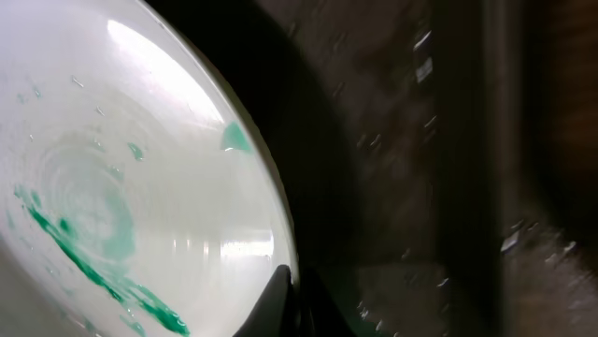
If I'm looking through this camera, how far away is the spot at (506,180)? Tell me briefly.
The spot at (506,180) sits about 79 mm away.

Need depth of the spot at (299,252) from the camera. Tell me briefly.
The spot at (299,252) sits about 104 mm away.

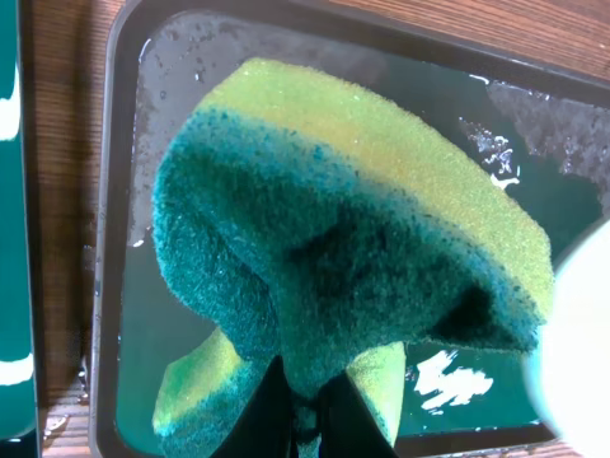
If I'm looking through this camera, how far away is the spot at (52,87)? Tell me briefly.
The spot at (52,87) sits about 202 mm away.

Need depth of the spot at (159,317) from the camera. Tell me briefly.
The spot at (159,317) sits about 245 mm away.

